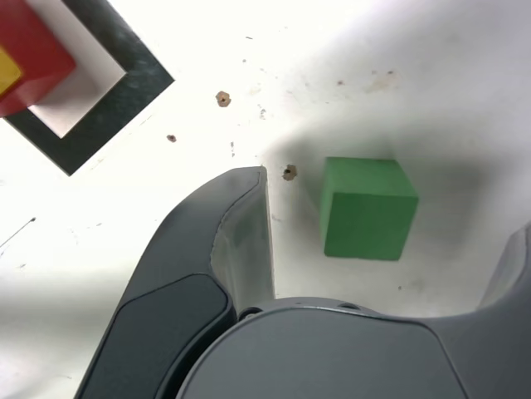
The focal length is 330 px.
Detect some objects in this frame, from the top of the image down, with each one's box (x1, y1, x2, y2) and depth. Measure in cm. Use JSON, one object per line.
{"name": "red block", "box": [0, 0, 76, 117], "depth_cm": 14.7}
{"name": "black square frame", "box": [5, 0, 173, 175], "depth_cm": 16.9}
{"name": "green cube", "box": [320, 158, 418, 260], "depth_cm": 15.3}

